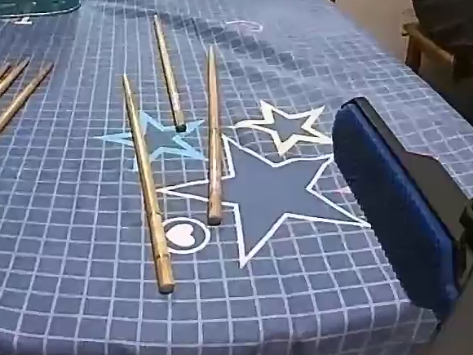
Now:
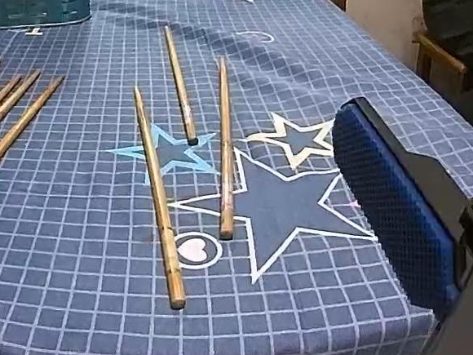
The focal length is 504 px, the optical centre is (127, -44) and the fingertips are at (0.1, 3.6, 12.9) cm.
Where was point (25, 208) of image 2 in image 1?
[14, 194]
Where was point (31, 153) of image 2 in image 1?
[20, 140]
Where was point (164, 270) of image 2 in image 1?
[152, 255]
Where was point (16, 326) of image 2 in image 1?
[5, 311]
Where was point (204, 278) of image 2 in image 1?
[192, 263]
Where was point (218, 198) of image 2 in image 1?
[207, 184]
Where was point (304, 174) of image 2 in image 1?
[292, 160]
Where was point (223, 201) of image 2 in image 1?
[211, 187]
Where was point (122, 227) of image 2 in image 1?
[111, 212]
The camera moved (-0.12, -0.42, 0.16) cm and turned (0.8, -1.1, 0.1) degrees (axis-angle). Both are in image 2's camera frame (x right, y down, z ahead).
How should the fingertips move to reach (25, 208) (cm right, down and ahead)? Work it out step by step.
In image 1: (14, 194)
Lens distortion: too large to triangulate
Estimated depth ≈ 26.4 cm
Right of the camera ≈ -6.0 cm
Down from the camera ≈ 14.8 cm
Offset = (right, down, depth) - fingertips = (-6.0, 14.8, 26.4) - (0.1, 3.6, 12.9) = (-6.1, 11.2, 13.5) cm
Between the fingers? no
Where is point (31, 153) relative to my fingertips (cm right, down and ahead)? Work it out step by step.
In image 1: (20, 140)
Lens distortion: too large to triangulate
Estimated depth ≈ 32.5 cm
Right of the camera ≈ -6.6 cm
Down from the camera ≈ 13.7 cm
Offset = (right, down, depth) - fingertips = (-6.6, 13.7, 32.5) - (0.1, 3.6, 12.9) = (-6.7, 10.1, 19.6) cm
Between the fingers? no
